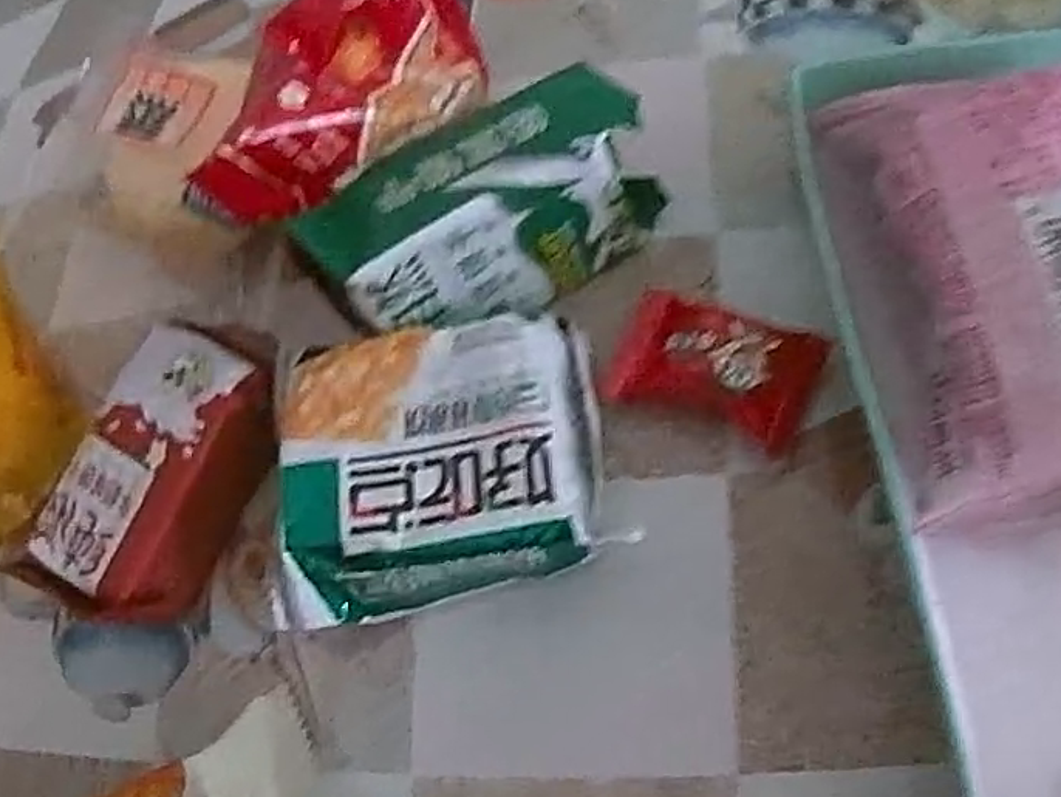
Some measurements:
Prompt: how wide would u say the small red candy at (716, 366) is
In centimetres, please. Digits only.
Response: 2.4

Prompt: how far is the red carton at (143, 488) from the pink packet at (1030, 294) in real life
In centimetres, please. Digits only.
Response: 18.5

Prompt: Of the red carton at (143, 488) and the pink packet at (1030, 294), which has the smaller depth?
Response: pink packet

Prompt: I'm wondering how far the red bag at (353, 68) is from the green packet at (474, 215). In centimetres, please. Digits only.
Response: 4.6

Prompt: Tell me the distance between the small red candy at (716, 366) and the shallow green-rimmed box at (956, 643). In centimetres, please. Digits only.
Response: 7.2

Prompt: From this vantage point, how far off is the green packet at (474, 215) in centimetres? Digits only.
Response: 17.8

